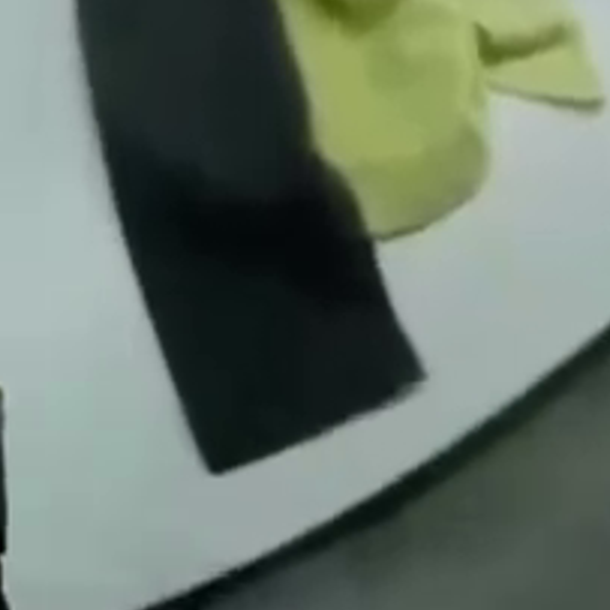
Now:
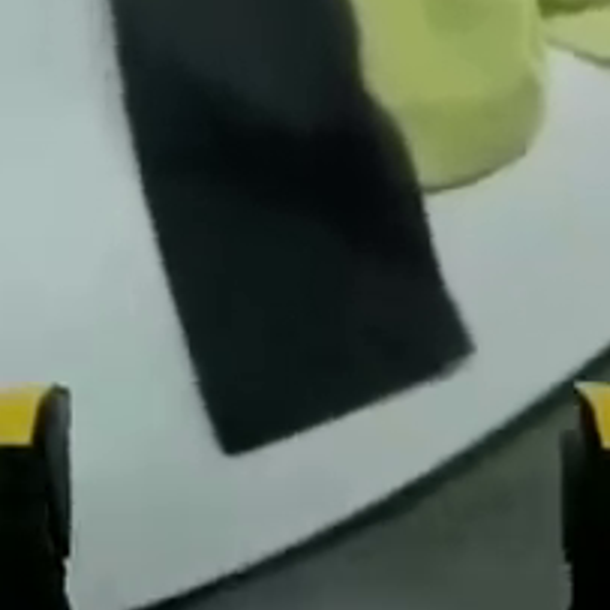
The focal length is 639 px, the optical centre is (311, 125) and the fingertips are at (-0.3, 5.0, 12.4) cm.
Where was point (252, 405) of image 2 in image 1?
[231, 430]
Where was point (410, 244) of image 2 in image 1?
[362, 289]
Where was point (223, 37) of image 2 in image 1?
[187, 119]
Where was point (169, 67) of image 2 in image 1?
[139, 152]
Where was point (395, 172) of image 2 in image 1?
[346, 227]
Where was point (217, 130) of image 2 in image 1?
[184, 207]
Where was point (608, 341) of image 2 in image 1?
[557, 363]
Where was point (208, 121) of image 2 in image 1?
[177, 194]
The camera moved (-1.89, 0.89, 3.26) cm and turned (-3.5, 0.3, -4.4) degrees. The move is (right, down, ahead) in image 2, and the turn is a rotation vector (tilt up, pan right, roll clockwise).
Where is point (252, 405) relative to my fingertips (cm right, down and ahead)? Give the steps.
Same point in image 1: (231, 430)
Lens distortion: too large to triangulate
Depth ~ 16.9 cm
Right of the camera ~ -1.7 cm
Down from the camera ~ 8.0 cm
From the fingertips = (right, down, depth) - fingertips = (-1.7, 8.0, 16.9) - (-0.3, 5.0, 12.4) = (-1.4, 3.0, 4.5) cm
Would closing now pinch that exact spot? no
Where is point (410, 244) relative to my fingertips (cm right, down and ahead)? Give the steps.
Same point in image 1: (362, 289)
Lens distortion: small
Corrected for the turn = (362, 289) rotated by (3.5, -0.3, 4.4) degrees = (347, 251)
Shift in x = 347 - 410 = -63 px
Pixels from centre = 347 - 311 = 36 px
Depth = (focal length * move right - pixels from centre * move ahead) / shift = (639 * (-1.89) - 36 * 3.26) / (-63) = (-1207.71 - 117.36) / (-63) = -1325.07 / (-63) = 21.0 cm
Right of the camera = (x - centre x) * depth / focal length = (410 - 311) * 21.0 / 639 = 3.3 cm
Down from the camera = (y - centre y) * depth / focal length = (244 - 125) * 21.0 / 639 = 3.9 cm
From the fingertips = (right, down, depth) - fingertips = (3.3, 3.9, 21.0) - (-0.3, 5.0, 12.4) = (3.6, -1.1, 8.6) cm
Would closing now pinch that exact spot? no
